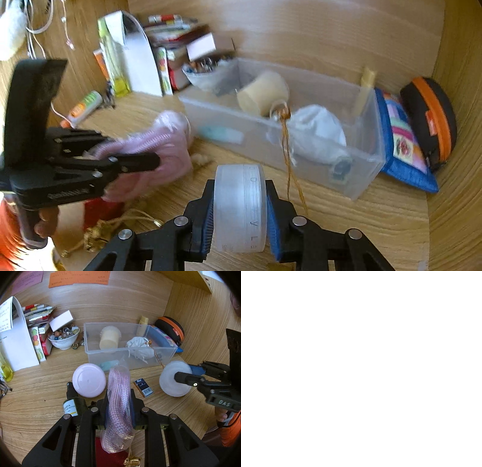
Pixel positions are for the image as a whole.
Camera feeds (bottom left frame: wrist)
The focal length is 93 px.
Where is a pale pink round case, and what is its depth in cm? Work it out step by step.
Position in the image: (89, 381)
Opposite edges: (83, 364), (94, 397)
Apparent size = sqrt((94 - 83)^2 + (397 - 364)^2) = 35 px
True size: about 5.9 cm
Depth = focal length * true size / apparent size = 93 * 5.9 / 35 = 15.7 cm
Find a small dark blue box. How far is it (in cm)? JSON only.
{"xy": [143, 387], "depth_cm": 20.4}
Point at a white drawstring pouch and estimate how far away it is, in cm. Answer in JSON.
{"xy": [141, 347], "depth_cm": 19.6}
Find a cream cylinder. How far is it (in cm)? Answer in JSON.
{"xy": [109, 338], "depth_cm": 23.8}
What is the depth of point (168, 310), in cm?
35.8
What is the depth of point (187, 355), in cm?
33.7
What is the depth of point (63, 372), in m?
0.200
